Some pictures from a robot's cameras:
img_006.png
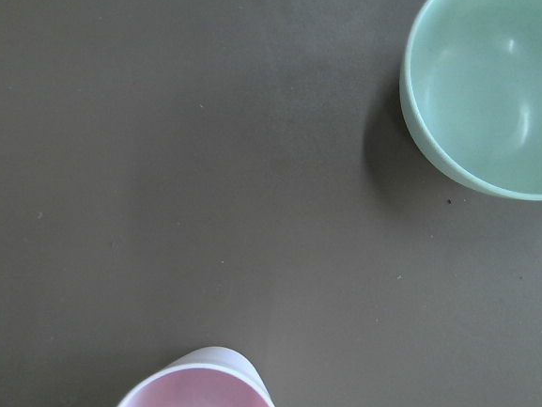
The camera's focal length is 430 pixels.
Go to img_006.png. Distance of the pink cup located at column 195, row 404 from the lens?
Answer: About 25.4 cm
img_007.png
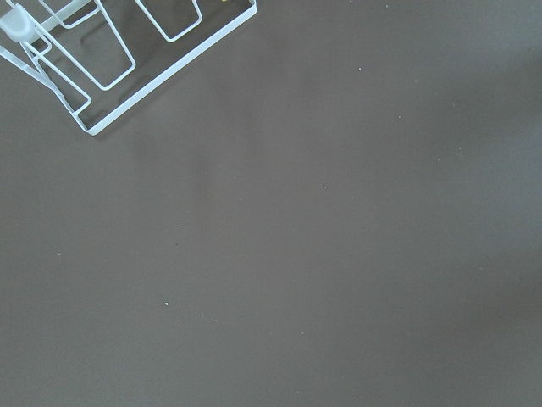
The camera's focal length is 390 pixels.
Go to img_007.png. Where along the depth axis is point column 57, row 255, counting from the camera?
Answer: About 40.9 cm
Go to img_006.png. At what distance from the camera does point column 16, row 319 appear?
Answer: About 25.9 cm
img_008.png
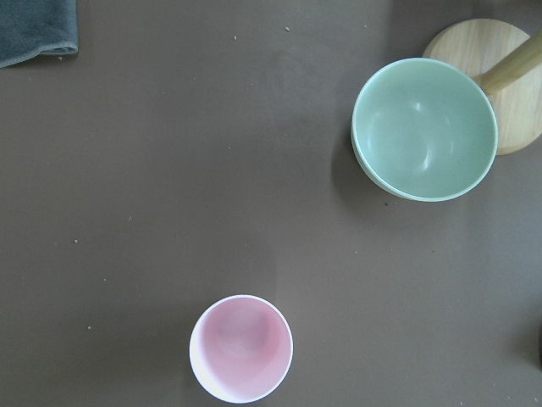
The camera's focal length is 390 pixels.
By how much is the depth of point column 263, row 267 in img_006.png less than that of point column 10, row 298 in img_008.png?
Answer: 9.5 cm
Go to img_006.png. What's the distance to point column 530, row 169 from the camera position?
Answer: About 25.3 cm
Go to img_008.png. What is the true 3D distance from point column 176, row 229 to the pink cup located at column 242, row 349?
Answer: About 12.9 cm
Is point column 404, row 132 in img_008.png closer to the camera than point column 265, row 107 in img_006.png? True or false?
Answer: False
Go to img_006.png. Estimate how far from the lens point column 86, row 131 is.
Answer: About 27.4 cm
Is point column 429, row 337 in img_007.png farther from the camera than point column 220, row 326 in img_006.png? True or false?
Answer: True
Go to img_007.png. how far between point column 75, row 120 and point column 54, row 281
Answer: About 16.9 cm
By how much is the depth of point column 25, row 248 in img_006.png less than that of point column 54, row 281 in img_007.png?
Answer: 14.3 cm
